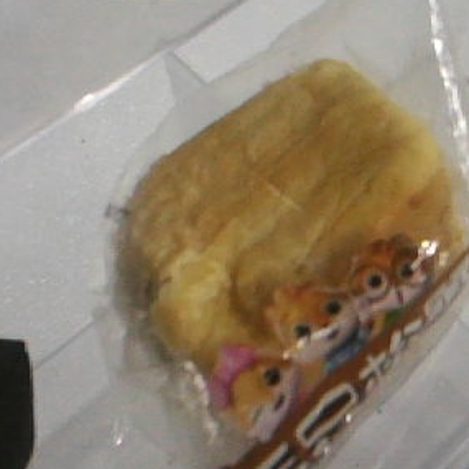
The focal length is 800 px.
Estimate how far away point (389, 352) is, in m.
0.139
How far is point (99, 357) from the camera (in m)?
0.324
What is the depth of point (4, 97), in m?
0.383
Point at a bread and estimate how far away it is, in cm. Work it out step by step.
Pixel: (269, 203)
Endpoints: (144, 292), (428, 130)
Span in pixels = √((428 - 144)² + (292 - 130)²) = 327 px
Real span ≈ 6.1 cm
Distance from the camera = focal length · real span / span in pixels = 800 · 6.1 / 327 = 14.9 cm
